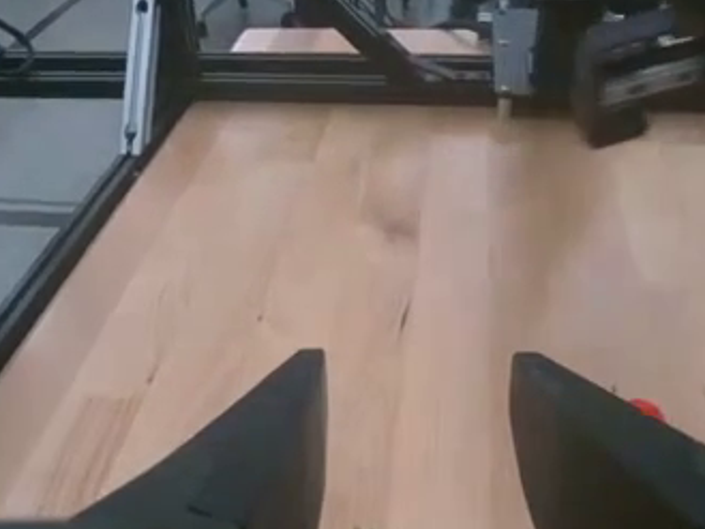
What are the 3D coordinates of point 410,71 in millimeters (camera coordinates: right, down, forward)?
(54, -180, 656)

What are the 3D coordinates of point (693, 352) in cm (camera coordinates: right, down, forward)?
(19.5, 5.0, 39.7)

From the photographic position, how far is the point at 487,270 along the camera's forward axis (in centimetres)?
46.4

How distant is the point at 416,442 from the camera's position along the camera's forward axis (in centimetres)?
35.7

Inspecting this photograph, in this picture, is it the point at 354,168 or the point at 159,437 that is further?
the point at 354,168

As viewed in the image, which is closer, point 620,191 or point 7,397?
point 7,397

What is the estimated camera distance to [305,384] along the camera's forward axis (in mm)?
92

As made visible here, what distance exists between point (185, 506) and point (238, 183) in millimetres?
523

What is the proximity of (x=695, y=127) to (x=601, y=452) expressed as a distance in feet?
2.00

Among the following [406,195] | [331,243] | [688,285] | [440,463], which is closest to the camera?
[440,463]

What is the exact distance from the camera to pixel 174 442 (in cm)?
36.3

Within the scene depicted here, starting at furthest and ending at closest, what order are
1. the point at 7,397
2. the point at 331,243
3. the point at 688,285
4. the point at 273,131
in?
the point at 273,131 > the point at 331,243 > the point at 688,285 > the point at 7,397

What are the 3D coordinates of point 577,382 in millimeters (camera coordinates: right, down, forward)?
(30, 16, 93)

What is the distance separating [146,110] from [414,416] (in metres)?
0.40

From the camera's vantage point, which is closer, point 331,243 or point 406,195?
point 331,243

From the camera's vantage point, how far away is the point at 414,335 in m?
0.42

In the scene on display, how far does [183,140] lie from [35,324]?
0.24 m

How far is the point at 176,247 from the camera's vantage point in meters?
0.50

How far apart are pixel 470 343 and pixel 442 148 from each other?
0.24 meters

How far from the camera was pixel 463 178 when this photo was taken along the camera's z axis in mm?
558

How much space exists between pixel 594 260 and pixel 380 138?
0.755 feet

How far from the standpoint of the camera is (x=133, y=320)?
0.44 meters

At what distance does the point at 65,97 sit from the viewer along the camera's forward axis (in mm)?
718
